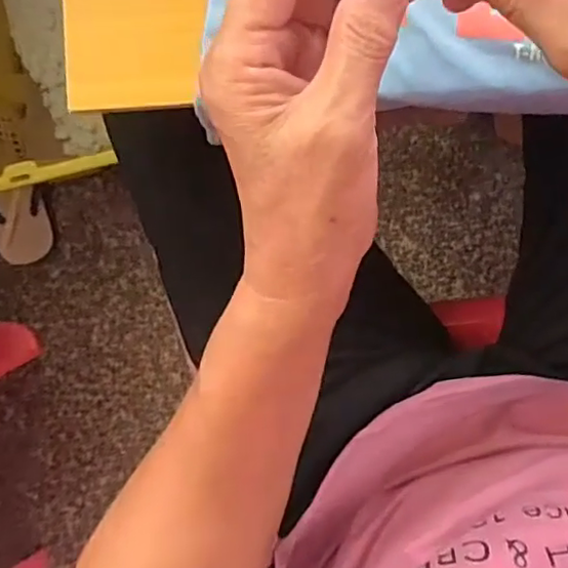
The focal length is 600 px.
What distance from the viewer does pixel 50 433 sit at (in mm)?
949

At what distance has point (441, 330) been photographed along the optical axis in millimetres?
504

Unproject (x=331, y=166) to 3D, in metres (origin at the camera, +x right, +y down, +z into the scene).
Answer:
(0.017, -0.040, 0.194)

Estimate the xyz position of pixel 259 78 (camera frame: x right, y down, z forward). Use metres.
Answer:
(-0.007, -0.070, 0.196)

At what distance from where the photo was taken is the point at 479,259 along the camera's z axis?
2.725 feet

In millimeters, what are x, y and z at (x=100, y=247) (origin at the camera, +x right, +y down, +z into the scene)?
(-250, -64, 914)

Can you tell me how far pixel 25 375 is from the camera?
0.932m

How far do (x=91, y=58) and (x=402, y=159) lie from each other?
561 millimetres

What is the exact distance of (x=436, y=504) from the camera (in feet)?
1.095

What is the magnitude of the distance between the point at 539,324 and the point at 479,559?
8.60 inches

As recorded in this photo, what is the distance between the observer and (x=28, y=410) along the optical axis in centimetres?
94.1

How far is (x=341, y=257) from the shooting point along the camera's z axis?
222mm

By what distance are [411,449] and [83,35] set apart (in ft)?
0.999

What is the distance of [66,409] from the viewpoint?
94.5 centimetres

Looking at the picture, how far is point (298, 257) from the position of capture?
0.703 ft
